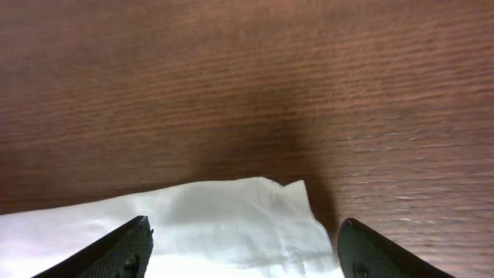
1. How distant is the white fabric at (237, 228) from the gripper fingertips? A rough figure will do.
18 millimeters.
